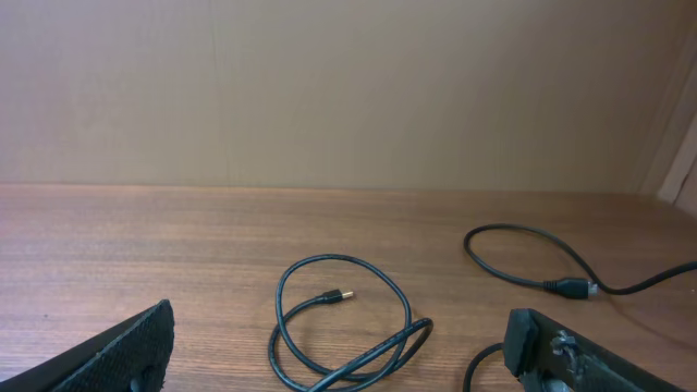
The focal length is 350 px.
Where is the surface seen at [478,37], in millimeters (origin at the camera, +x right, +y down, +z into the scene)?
(200, -235, 524)

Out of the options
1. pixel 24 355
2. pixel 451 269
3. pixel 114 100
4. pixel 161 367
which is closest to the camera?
pixel 161 367

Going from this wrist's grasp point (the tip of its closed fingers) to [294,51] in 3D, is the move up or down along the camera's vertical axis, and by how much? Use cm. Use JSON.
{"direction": "up", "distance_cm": 25.5}

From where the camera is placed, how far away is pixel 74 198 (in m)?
0.583

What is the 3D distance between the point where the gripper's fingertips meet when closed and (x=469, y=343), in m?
0.273

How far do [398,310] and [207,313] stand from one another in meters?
0.192

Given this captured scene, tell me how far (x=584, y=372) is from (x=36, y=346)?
1.371 feet

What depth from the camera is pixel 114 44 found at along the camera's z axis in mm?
543

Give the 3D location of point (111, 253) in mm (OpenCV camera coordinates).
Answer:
(-297, 74, 445)

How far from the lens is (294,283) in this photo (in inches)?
15.58

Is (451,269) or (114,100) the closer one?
(451,269)

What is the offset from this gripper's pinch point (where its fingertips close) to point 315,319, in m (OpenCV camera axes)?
(-0.029, 0.088, 0.253)

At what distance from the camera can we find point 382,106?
22.55 inches

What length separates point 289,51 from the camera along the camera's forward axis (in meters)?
0.541

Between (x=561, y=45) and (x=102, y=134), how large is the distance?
0.759m

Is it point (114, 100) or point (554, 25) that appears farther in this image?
point (114, 100)

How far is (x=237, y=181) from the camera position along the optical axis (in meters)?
0.639

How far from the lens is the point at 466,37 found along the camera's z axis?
0.525 m

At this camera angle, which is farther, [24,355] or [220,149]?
[220,149]

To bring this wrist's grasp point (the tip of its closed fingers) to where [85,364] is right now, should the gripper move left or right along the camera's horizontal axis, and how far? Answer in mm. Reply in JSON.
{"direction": "left", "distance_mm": 47}

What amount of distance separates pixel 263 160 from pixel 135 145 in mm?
225

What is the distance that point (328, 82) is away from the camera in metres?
0.559

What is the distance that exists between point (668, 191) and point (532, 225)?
30.0cm

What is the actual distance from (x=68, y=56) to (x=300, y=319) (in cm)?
56.0

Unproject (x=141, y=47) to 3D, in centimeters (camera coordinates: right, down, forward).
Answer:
(-31.7, -22.9, 54.4)

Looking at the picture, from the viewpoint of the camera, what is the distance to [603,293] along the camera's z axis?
385mm

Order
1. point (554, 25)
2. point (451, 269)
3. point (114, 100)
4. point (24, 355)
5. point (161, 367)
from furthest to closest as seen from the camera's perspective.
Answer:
point (114, 100) > point (554, 25) > point (451, 269) > point (24, 355) > point (161, 367)
